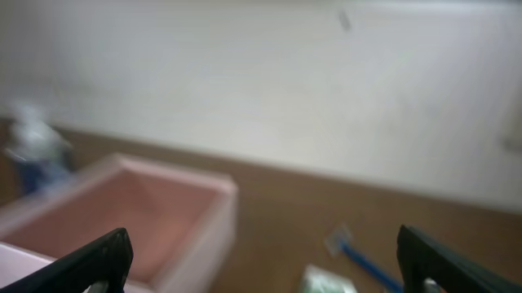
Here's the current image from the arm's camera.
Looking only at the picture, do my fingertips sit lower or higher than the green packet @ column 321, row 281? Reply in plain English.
The fingertips are higher in the picture.
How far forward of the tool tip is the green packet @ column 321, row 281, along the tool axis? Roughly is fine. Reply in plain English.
Depth-wise, along the approach, the green packet @ column 321, row 281 lies in front of the fingers by 14 cm.
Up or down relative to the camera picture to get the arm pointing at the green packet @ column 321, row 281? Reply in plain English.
To line up on the green packet @ column 321, row 281, the camera view shows the gripper should go down.
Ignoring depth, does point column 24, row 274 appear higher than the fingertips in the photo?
No.
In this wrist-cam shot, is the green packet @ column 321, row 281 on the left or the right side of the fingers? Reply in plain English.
Relative to my fingers, the green packet @ column 321, row 281 is on my right.
